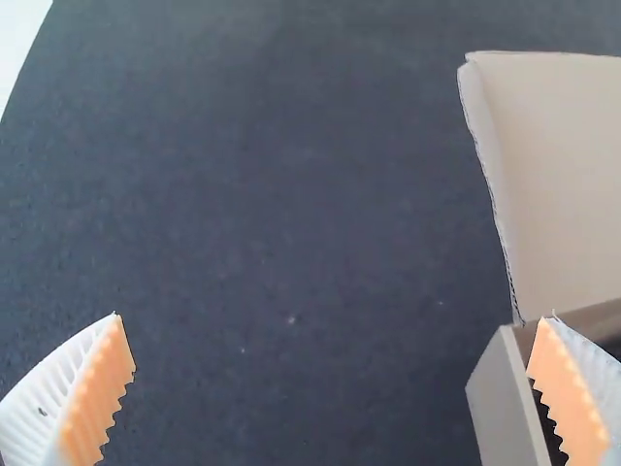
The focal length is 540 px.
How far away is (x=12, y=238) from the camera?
36.7 cm

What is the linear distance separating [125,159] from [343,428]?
0.909 ft

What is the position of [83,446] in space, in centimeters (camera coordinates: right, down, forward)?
(-5.2, 4.2, 9.1)

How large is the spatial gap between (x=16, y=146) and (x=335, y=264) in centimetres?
34.1

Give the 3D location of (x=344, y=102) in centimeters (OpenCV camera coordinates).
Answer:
(0.9, -11.8, 44.1)

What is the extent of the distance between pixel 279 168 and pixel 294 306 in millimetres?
116

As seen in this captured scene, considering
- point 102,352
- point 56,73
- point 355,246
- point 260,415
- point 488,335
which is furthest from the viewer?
point 56,73

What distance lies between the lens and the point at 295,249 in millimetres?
358

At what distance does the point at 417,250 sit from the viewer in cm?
35.8

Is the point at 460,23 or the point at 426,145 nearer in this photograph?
the point at 426,145

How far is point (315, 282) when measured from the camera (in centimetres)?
34.4

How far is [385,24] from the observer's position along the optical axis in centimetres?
51.3

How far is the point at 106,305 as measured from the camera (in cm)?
33.4

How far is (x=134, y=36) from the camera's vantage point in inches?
20.43

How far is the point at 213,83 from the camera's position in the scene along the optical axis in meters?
0.460

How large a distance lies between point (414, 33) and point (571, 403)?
475mm

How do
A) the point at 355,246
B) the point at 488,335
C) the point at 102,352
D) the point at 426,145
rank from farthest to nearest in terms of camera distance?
the point at 426,145 → the point at 355,246 → the point at 488,335 → the point at 102,352

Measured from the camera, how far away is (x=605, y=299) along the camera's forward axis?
0.764ft

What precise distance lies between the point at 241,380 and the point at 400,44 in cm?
35.5

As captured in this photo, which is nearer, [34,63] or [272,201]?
[272,201]

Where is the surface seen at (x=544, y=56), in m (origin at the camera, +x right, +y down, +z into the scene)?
(0.107, -0.094, 0.238)

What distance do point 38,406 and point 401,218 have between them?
309mm

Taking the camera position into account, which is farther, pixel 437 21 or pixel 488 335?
pixel 437 21
